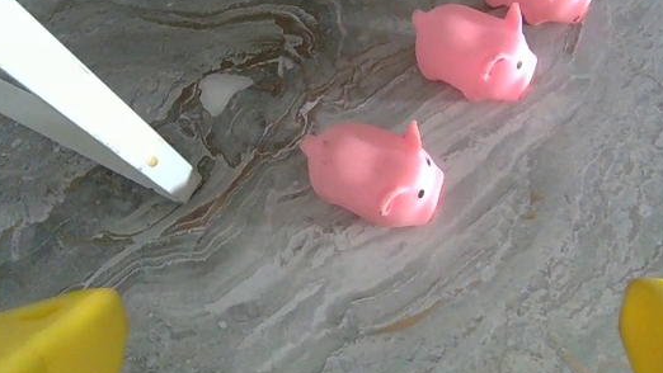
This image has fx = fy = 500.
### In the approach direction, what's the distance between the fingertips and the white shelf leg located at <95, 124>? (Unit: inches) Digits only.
1.7

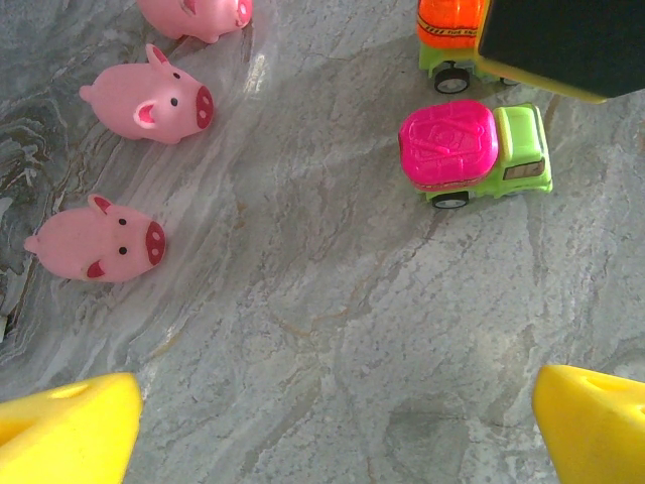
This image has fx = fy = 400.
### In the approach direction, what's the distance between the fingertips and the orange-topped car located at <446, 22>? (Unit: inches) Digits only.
2.9

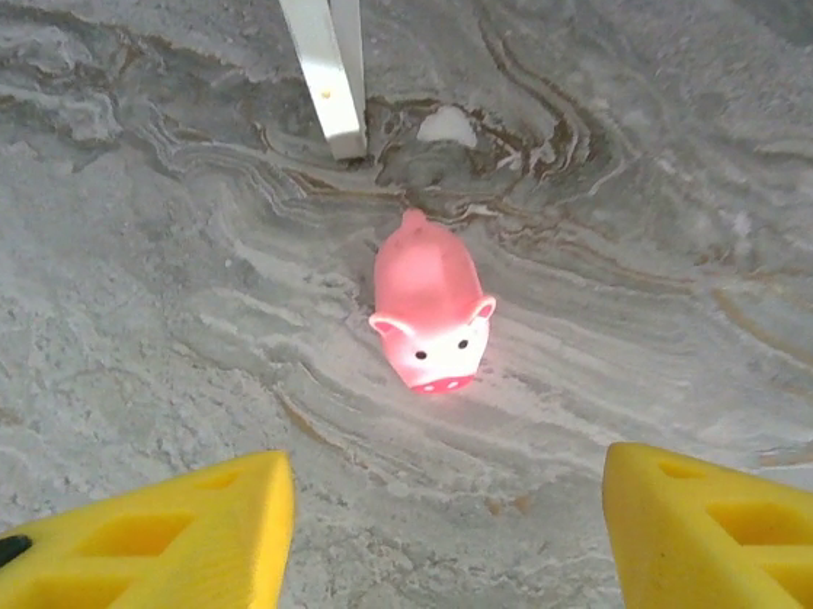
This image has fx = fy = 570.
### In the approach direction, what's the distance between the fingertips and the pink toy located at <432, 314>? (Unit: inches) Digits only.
2.3

